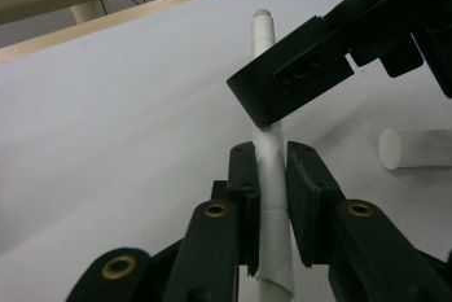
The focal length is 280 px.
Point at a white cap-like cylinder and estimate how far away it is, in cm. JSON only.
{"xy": [446, 147], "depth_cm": 17.1}
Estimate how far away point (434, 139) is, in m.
0.172
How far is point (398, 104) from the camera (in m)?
0.236
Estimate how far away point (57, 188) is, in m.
0.182
